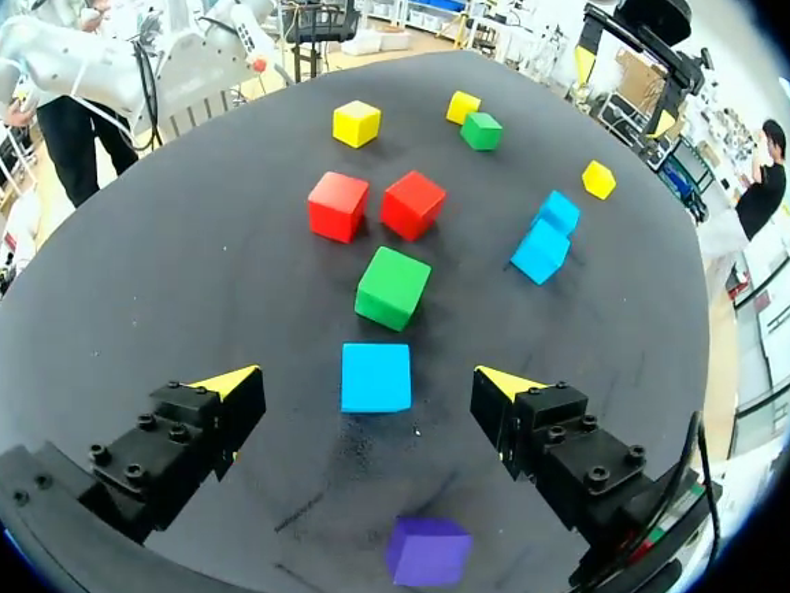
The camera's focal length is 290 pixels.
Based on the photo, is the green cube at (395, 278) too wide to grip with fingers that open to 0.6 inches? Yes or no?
Yes

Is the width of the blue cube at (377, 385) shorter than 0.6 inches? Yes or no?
No

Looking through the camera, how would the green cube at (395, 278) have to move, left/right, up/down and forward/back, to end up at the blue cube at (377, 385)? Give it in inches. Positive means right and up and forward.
[-0.4, -1.8, -1.1]

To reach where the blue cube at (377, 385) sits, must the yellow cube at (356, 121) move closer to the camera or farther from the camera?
closer

